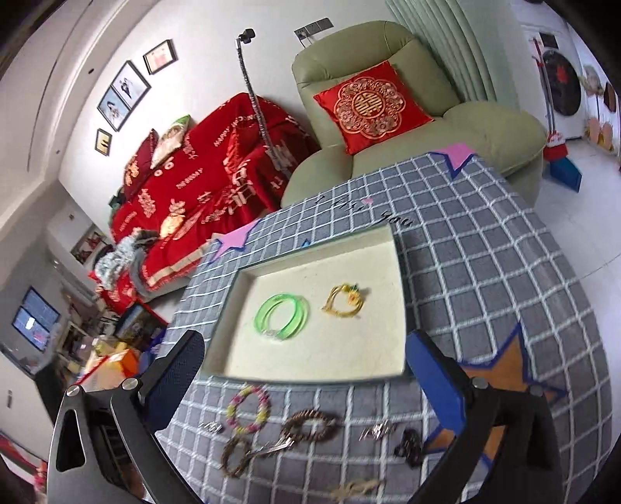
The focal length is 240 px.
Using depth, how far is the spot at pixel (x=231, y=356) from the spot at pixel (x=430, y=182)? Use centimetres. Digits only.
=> 46.2
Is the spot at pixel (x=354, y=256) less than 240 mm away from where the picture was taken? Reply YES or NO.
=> NO
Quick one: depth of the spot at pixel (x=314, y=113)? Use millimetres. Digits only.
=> 1038
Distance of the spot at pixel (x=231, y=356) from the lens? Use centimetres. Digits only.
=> 34.8
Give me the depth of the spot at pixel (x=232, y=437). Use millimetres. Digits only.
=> 247
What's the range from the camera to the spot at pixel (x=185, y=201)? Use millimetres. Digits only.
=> 1731
